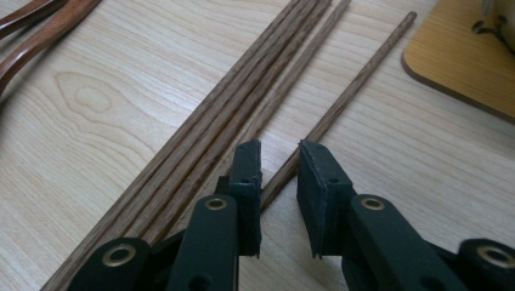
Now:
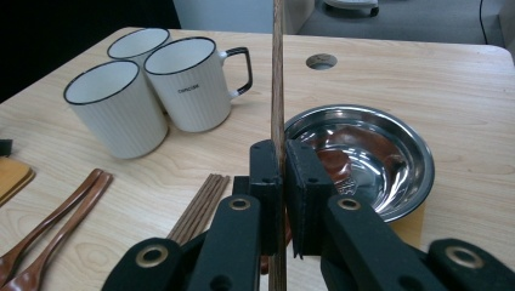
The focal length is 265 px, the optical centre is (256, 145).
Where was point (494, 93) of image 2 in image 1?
out of view
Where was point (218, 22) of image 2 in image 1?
out of view
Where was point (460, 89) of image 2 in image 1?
out of view
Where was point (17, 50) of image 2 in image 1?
out of view
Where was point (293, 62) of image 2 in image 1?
out of view
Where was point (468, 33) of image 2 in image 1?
out of view
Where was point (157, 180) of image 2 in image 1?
out of view
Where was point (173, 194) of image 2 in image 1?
[229, 14]
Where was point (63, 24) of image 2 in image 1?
out of view
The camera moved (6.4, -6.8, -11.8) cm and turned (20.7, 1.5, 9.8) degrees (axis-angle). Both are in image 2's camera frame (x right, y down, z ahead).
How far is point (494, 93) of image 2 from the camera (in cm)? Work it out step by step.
In image 1: out of view, so can't triangulate
Depth by eye ≈ 31.8 cm
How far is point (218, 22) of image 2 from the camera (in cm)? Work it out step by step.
In image 1: out of view, so can't triangulate
Depth by eye ≈ 172.9 cm
